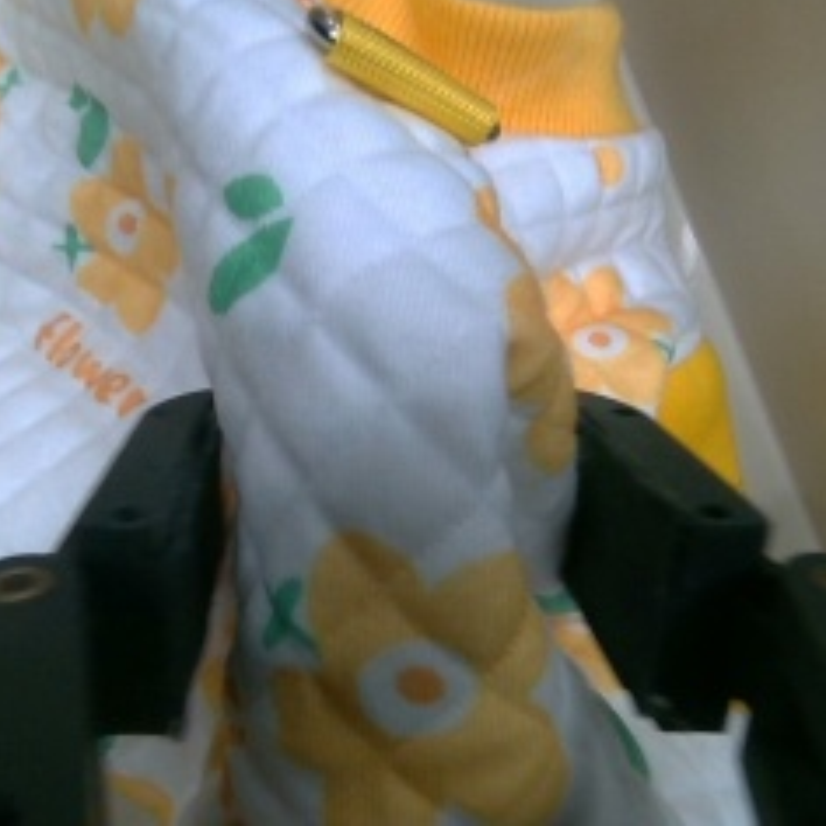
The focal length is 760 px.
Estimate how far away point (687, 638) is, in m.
0.071
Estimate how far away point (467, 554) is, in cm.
6.1
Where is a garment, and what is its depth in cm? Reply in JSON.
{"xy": [253, 239], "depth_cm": 7.3}
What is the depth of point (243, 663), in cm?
6.4
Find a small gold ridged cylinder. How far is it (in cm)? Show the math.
Location: (365, 54)
Endpoints: (337, 36), (494, 135)
Span in pixels = sqrt((494 - 337)**2 + (135 - 36)**2) = 186 px
True span ~ 2.0 cm
Distance = focal length * true span / span in pixels = 760 * 2.0 / 186 = 8.2 cm
